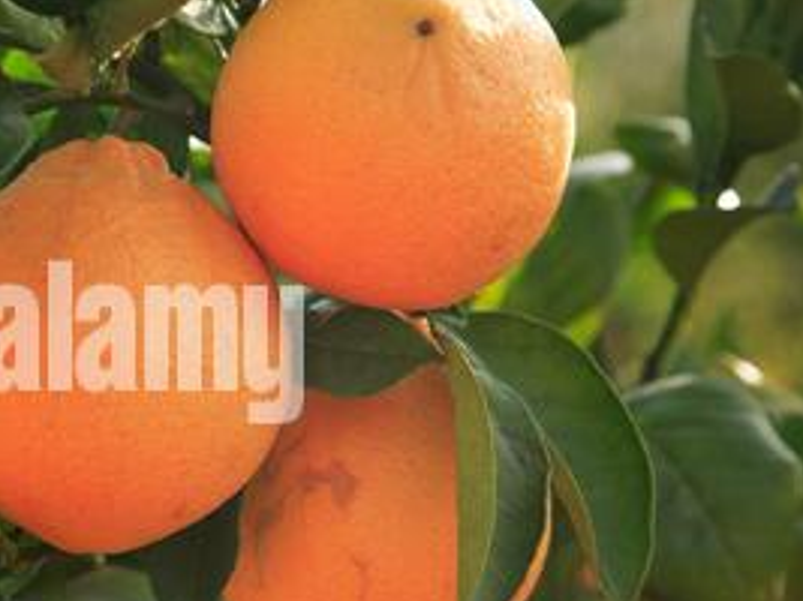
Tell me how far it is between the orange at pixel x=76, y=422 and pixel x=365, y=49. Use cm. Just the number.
9.7

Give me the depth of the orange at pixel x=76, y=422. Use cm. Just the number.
59.4

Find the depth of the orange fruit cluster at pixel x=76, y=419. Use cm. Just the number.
59.3

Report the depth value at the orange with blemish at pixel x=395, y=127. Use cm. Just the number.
59.3

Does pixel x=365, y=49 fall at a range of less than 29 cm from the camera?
nope

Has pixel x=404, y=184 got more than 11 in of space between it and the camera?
yep

